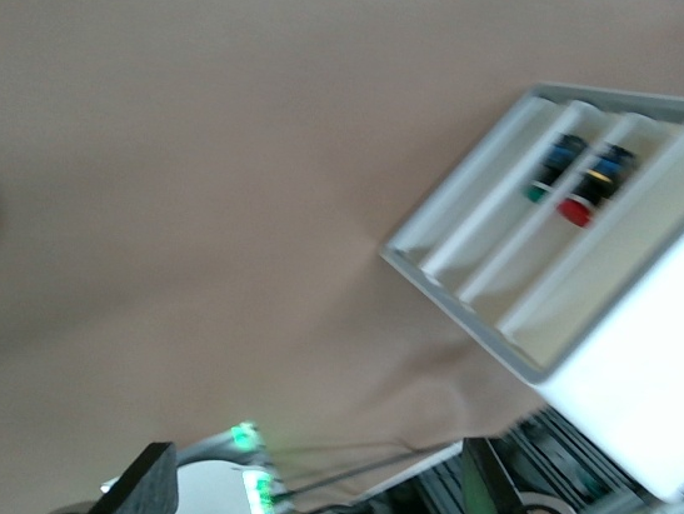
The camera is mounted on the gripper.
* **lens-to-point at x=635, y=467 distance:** 46 cm
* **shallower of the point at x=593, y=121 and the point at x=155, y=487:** The point at x=155, y=487
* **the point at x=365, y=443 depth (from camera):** 74 cm
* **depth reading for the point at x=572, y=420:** 40 cm
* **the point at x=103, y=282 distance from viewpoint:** 50 cm
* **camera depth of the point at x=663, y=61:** 64 cm
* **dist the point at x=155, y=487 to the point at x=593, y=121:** 53 cm
